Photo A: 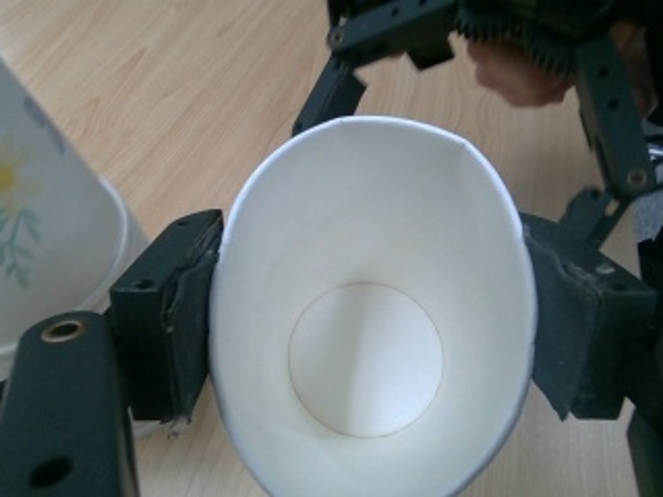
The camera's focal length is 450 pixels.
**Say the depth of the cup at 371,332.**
5.3 in

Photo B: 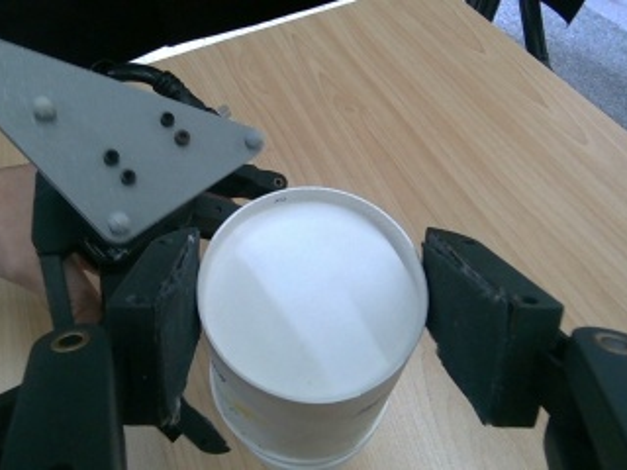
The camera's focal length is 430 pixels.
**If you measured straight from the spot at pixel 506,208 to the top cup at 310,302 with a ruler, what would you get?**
12.0 in

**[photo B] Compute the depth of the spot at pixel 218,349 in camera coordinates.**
3.2 in

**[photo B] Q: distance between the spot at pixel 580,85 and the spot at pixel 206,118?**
58.0 in

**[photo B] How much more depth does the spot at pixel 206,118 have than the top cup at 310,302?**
1.7 in

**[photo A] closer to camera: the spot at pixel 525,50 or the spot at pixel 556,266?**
the spot at pixel 556,266

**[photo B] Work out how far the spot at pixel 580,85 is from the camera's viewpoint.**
51.3 in

